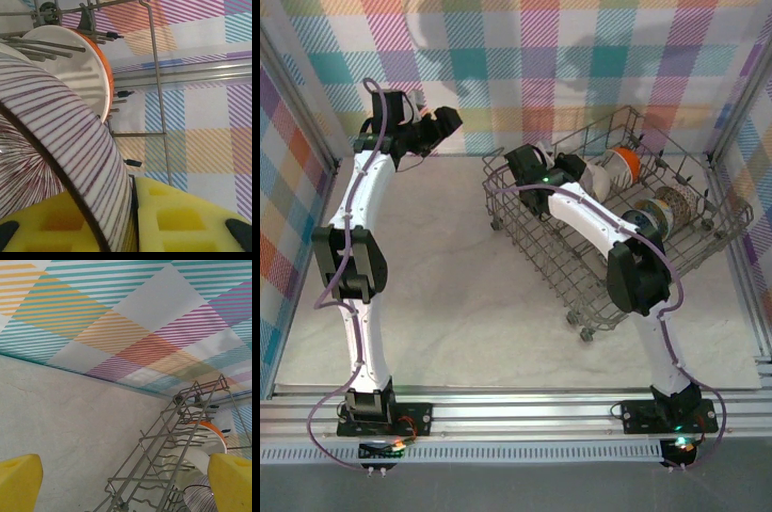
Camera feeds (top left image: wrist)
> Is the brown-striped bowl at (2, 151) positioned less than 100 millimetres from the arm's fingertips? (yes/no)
yes
